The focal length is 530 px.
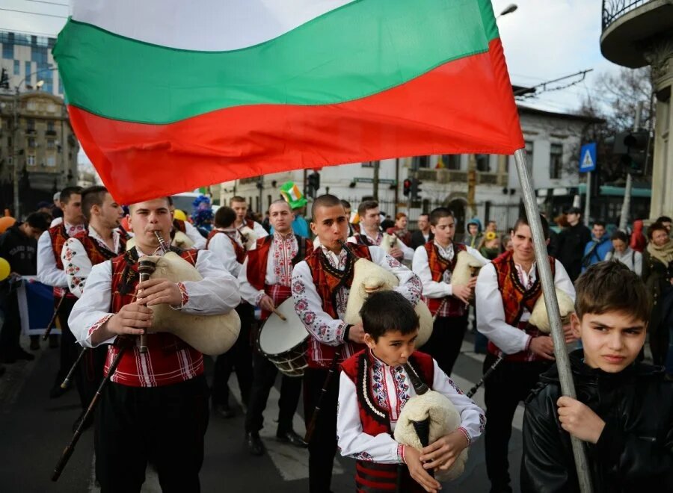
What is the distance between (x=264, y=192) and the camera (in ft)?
126

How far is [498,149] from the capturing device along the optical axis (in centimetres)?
208

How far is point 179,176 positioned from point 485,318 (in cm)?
220

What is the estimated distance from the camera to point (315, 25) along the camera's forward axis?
2.51 metres

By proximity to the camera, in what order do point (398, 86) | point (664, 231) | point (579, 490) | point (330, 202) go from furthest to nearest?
1. point (664, 231)
2. point (330, 202)
3. point (398, 86)
4. point (579, 490)

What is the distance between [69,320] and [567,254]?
9.40 meters

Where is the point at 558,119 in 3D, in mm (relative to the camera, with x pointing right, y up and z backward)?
(16599, 9489, -39344)

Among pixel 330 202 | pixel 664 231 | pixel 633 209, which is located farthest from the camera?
pixel 633 209

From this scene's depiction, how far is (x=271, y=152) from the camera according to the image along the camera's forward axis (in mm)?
2496

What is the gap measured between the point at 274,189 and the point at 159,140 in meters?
34.0

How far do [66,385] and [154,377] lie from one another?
116 centimetres

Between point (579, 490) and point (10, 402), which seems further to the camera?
point (10, 402)

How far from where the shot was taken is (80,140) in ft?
7.42

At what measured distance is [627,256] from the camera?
8.07 meters

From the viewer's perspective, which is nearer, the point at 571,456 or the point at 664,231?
the point at 571,456

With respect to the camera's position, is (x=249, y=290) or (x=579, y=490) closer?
(x=579, y=490)

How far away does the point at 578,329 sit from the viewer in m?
1.93

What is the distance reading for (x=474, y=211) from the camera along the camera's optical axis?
36.2 m

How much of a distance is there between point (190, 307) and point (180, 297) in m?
0.09

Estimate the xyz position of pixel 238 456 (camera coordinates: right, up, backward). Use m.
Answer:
(-0.80, -1.74, -4.33)

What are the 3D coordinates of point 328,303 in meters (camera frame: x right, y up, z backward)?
(-0.05, -0.36, -3.35)

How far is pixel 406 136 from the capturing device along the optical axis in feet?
7.79

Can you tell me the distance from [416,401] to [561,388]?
558mm
